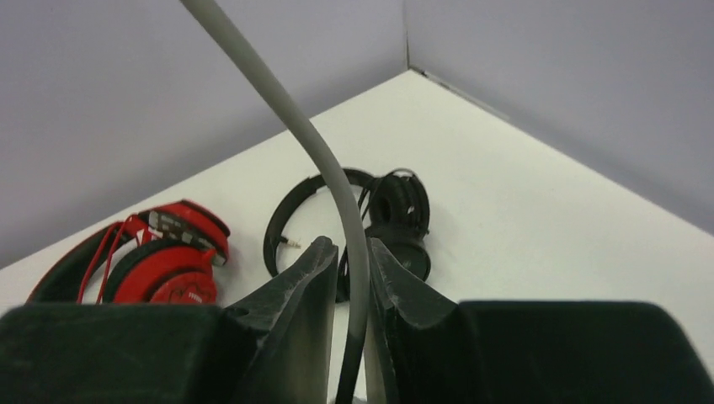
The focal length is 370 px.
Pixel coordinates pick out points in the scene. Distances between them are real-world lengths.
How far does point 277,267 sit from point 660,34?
0.40m

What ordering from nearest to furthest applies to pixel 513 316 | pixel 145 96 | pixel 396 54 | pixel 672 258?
pixel 513 316, pixel 672 258, pixel 145 96, pixel 396 54

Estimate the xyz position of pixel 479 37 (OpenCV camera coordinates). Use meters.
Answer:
(0.161, -0.211, 0.467)

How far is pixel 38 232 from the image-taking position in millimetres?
466

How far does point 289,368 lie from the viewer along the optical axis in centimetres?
6.1

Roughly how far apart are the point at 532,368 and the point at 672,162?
0.42 m

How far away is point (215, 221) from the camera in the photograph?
34.7 cm

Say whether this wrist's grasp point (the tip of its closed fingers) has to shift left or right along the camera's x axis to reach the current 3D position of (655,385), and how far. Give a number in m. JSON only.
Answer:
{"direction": "right", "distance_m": 0.028}

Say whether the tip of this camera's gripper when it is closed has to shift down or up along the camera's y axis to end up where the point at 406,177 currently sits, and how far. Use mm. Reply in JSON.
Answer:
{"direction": "up", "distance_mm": 41}

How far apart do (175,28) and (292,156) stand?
202 mm

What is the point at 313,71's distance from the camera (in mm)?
546

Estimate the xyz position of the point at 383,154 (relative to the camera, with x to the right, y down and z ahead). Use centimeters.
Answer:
(3.7, -6.0, 46.9)

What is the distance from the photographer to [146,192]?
511mm

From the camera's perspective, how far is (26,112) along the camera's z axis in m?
0.39

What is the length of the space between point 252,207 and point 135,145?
0.18 metres

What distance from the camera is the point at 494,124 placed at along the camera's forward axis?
1.559 feet

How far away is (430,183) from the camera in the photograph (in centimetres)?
42.1

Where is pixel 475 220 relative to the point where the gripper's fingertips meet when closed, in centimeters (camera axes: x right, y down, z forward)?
(12.7, 0.2, 22.6)

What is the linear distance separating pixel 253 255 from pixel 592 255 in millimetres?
329

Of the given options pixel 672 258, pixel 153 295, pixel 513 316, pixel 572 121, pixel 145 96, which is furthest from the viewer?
pixel 145 96

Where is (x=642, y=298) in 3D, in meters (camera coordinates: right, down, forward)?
(0.237, 0.080, 0.297)

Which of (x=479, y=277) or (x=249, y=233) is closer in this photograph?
(x=479, y=277)

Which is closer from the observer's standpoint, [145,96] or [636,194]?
[636,194]

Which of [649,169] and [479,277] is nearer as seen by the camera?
[479,277]

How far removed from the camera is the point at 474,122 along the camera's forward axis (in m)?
0.48

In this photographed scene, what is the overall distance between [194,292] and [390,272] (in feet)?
0.84

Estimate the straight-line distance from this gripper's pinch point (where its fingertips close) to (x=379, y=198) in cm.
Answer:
19.1
